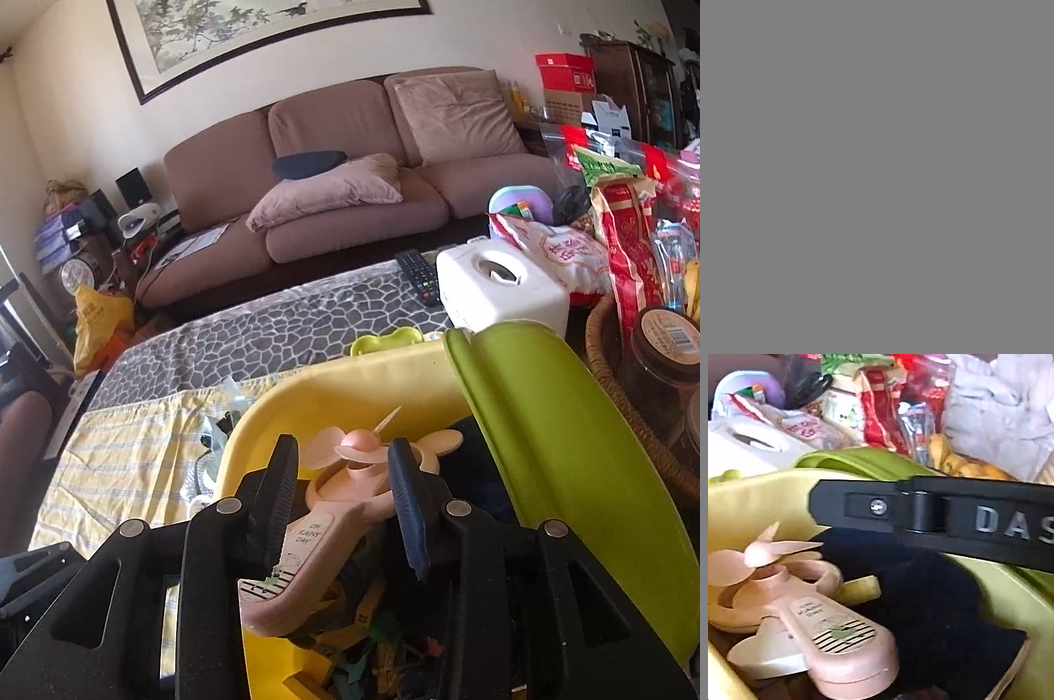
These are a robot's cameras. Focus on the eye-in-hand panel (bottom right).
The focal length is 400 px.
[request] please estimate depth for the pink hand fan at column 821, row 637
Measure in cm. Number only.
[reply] 15.6
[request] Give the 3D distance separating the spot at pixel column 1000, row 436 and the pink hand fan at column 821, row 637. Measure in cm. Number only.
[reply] 125.6
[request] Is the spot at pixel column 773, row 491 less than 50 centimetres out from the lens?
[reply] yes
